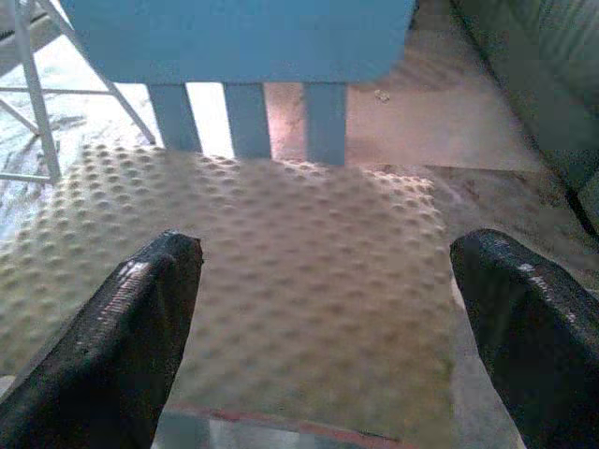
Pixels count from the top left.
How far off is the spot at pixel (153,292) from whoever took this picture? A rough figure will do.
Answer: Around 7 cm.
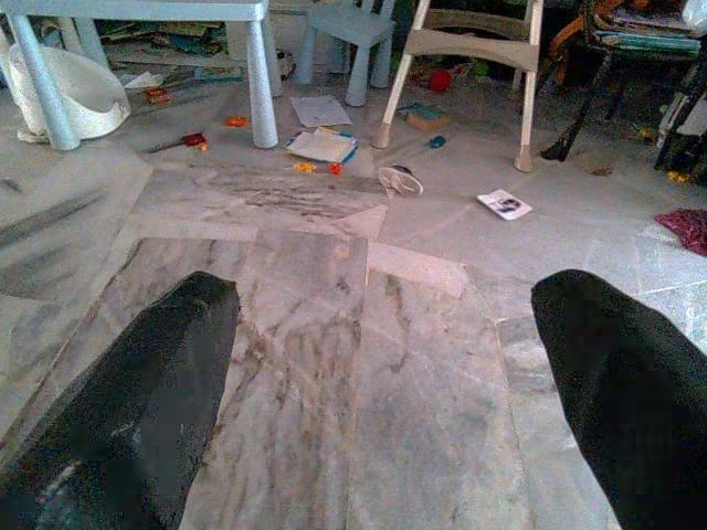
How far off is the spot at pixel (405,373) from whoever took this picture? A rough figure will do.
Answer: Around 93 cm.
